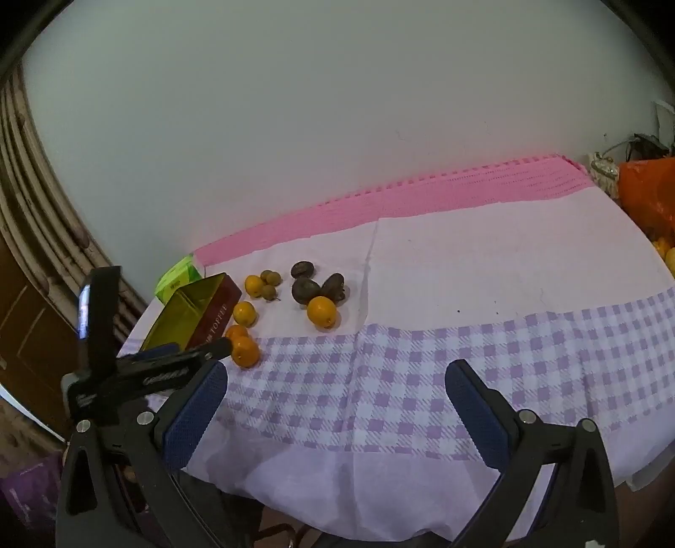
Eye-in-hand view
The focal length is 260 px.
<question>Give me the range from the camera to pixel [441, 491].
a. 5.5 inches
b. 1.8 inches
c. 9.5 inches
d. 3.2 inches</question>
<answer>a</answer>
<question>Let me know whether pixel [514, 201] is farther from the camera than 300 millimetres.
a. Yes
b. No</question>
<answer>a</answer>
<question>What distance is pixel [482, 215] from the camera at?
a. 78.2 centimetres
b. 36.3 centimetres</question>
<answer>b</answer>
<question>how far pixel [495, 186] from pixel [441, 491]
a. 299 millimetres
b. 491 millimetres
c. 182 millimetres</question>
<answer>b</answer>
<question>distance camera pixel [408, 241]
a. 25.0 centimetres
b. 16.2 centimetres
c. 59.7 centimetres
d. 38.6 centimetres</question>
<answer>d</answer>
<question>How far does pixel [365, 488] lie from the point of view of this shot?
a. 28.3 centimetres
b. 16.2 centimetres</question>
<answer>b</answer>
